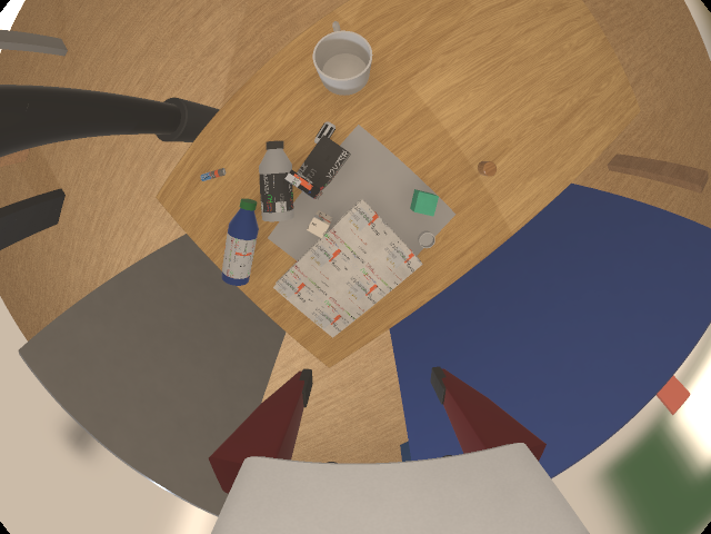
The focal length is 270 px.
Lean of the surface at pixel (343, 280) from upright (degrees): 90 degrees
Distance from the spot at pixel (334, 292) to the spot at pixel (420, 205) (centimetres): 22.4 cm
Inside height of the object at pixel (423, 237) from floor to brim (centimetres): 1.0 cm
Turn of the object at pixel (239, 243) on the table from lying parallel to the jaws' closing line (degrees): 71 degrees
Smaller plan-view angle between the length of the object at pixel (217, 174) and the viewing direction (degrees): 82 degrees
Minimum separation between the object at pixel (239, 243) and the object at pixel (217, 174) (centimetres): 6.2 cm
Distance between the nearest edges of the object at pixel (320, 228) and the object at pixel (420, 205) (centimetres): 14.0 cm
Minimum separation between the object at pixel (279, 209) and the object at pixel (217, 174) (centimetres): 8.0 cm
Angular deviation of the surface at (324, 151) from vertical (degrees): 90 degrees
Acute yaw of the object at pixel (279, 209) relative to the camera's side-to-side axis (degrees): 90 degrees
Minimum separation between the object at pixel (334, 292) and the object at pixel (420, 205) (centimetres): 5.0 cm
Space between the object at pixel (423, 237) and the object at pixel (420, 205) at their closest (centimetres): 3.5 cm
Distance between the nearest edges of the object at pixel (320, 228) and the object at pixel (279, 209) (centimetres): 3.1 cm
